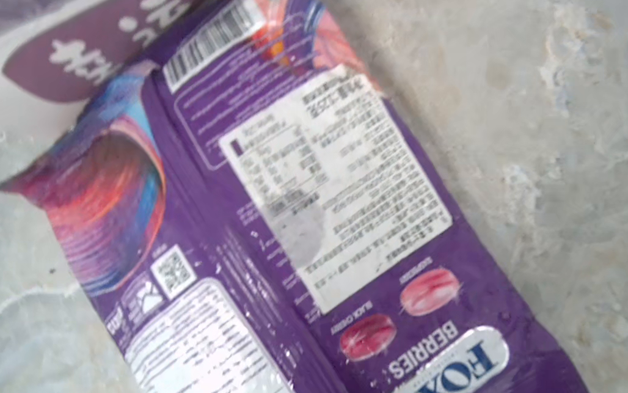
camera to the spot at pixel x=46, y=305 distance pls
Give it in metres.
Its depth is about 0.181 m.
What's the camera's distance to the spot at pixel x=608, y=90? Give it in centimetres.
I'd estimate 12.4 cm.
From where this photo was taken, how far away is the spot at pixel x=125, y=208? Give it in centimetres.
I'd say 14.1 cm.
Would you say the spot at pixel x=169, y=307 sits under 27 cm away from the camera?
Yes.
